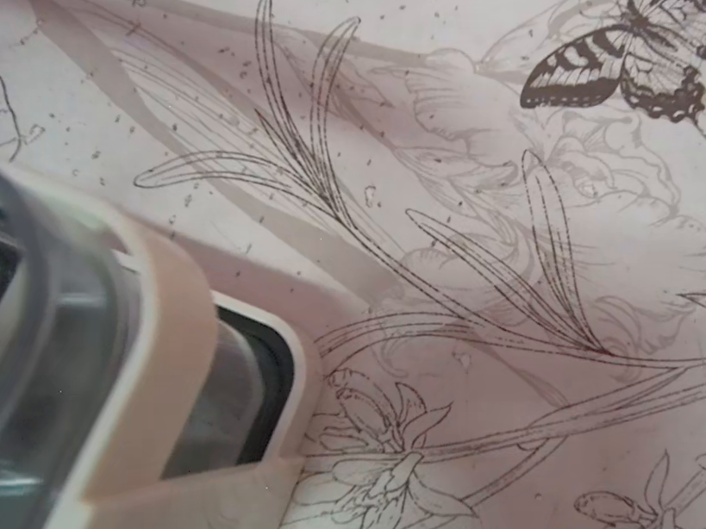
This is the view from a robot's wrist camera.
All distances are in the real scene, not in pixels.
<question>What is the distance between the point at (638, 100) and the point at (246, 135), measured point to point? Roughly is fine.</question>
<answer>13 centimetres</answer>
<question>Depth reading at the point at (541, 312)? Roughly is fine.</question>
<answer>17 centimetres</answer>
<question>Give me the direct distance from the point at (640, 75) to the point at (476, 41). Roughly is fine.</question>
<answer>6 centimetres</answer>
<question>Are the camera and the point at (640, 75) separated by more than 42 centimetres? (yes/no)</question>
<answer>no</answer>
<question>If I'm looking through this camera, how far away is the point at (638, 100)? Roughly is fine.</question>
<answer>18 centimetres</answer>
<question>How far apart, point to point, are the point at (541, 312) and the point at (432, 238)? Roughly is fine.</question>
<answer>4 centimetres</answer>
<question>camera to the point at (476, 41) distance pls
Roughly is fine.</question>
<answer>19 centimetres</answer>
